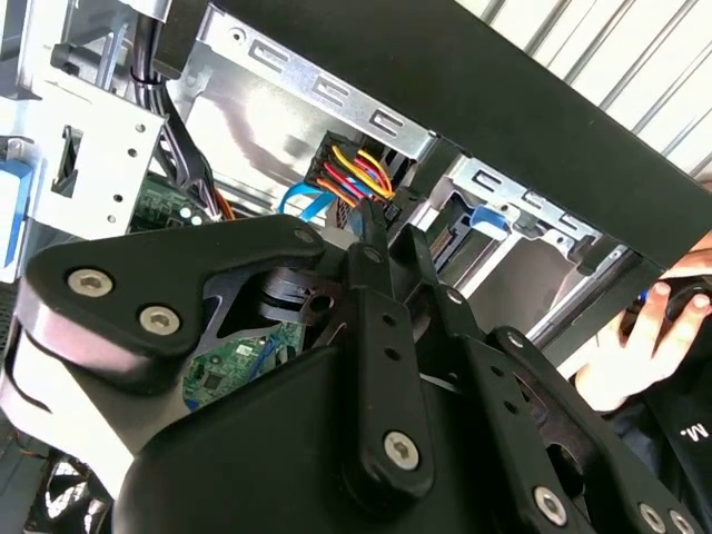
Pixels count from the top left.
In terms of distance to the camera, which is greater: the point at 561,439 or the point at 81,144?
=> The point at 81,144
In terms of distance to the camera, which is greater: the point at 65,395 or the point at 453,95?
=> The point at 453,95
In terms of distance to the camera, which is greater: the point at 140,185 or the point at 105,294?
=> The point at 140,185
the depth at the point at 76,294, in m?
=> Roughly 0.068m
